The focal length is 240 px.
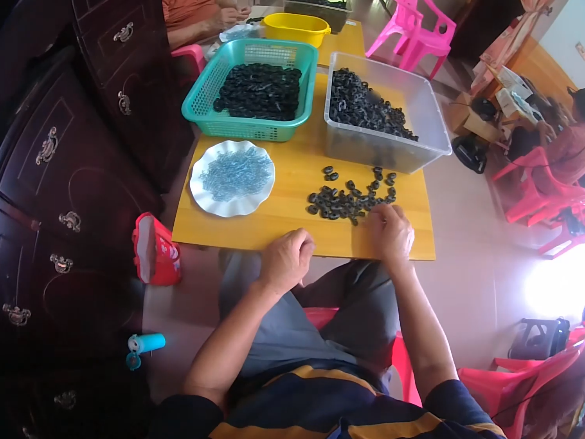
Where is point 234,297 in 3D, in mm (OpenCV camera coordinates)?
(-125, 164, 484)

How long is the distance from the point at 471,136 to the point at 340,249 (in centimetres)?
147.3

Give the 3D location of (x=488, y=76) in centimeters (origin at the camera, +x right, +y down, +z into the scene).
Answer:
(153.0, -117.5, 119.9)

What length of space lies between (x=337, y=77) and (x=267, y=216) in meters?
0.390

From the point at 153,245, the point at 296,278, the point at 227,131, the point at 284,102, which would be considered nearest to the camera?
the point at 296,278

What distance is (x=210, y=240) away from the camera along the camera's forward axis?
0.473 metres

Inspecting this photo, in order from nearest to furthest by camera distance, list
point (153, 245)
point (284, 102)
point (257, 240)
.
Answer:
point (257, 240) < point (284, 102) < point (153, 245)

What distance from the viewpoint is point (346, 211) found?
51.4 cm

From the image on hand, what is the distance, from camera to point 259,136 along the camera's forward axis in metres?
0.537

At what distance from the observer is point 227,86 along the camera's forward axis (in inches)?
24.04

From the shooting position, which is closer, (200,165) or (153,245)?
(200,165)

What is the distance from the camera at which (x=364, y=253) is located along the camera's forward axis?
483mm

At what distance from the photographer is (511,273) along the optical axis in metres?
0.960

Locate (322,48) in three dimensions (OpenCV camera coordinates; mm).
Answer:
(92, -639, 736)

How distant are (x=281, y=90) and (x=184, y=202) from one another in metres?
0.395

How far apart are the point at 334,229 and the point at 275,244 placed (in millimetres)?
142

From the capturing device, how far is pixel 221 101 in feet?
1.932

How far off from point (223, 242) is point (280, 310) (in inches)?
7.68

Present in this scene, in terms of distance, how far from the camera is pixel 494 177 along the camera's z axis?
1.210 metres

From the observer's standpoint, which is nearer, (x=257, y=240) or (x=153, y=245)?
(x=257, y=240)

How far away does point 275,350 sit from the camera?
1.464ft

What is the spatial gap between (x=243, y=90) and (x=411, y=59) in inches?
49.81
